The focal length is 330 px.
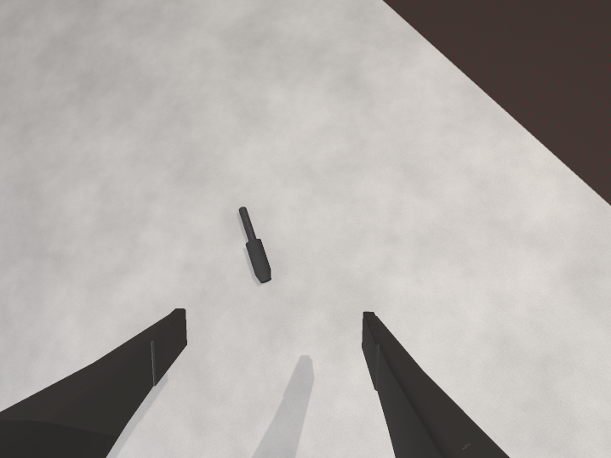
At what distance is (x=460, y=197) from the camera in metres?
0.24

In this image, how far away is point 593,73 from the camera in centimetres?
106.7

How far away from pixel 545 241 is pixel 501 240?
2.7cm

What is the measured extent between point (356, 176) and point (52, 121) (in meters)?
0.30

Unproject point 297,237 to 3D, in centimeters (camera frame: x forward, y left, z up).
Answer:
(25.2, 0.6, -0.6)

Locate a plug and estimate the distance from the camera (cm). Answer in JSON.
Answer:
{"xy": [255, 250], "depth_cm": 24.2}

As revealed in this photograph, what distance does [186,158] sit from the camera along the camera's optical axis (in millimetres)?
288

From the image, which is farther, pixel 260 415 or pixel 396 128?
pixel 396 128

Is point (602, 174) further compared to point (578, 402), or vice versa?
point (602, 174)

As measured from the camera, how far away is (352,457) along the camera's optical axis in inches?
8.17

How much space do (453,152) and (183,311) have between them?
0.718 ft

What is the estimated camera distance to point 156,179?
287 mm

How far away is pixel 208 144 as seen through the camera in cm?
28.8

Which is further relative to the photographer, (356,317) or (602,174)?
(602,174)

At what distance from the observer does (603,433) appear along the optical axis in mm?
191

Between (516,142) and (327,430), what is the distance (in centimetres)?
24.5

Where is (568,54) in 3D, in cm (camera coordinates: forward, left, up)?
(109.8, -87.9, 58.3)

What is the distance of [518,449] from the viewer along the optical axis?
0.20 meters
